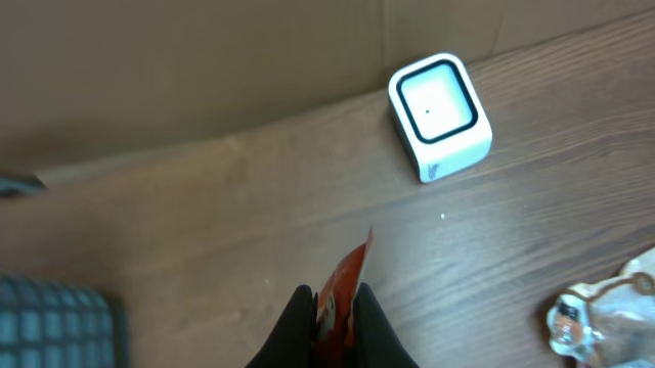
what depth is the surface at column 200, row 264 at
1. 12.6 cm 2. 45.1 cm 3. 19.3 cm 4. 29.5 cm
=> 2
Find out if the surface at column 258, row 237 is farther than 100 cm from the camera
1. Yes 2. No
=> 2
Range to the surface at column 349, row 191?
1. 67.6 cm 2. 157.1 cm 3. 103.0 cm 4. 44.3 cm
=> 4
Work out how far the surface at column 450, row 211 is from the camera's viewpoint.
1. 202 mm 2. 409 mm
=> 2
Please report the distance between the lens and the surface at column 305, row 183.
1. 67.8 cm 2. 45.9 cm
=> 2
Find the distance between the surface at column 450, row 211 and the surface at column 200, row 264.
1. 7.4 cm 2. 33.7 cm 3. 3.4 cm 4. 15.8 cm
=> 2
